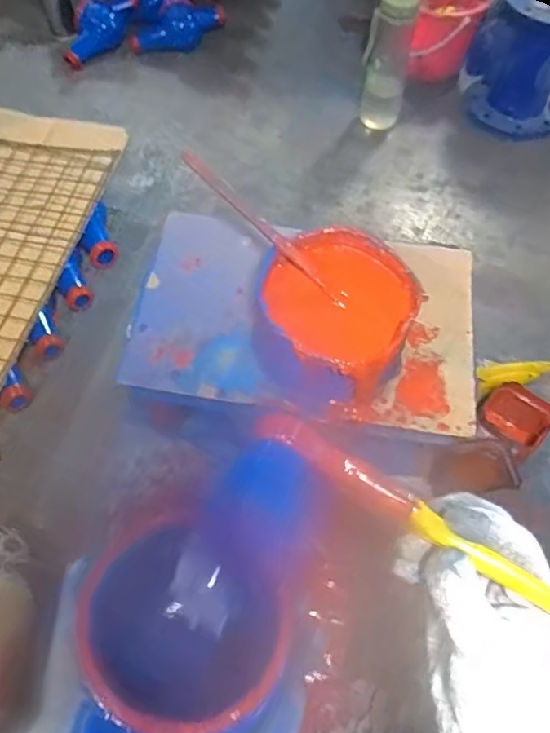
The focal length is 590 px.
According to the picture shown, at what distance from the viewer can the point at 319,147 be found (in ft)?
3.872

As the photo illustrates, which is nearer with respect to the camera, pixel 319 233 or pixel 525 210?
pixel 319 233

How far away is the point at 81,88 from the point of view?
122.8 centimetres

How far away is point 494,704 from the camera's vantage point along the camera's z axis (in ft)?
1.020

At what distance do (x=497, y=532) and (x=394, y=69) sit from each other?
104.6 centimetres

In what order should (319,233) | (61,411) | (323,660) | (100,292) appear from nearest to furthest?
(319,233) → (323,660) → (61,411) → (100,292)

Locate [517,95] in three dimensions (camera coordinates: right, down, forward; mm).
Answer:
(472, -527, 1143)

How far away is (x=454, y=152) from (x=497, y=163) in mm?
87

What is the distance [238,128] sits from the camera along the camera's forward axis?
1215mm

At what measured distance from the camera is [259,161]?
45.56 inches

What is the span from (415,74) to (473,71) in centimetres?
12.1

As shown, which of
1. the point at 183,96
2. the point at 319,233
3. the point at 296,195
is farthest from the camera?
the point at 183,96

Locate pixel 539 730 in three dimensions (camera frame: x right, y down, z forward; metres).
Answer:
(0.137, 0.188, 0.305)

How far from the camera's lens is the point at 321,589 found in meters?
0.738

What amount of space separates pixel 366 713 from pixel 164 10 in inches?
52.93

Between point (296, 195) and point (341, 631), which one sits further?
point (296, 195)

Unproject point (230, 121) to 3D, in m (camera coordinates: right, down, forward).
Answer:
(-0.092, -0.508, 1.222)

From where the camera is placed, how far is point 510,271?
1037 millimetres

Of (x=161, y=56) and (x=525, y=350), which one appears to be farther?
(x=161, y=56)

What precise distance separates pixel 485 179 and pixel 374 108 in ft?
0.862

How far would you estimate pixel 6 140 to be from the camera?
40.08 inches

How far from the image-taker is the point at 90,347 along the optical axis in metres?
0.940

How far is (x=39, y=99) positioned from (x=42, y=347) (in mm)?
658
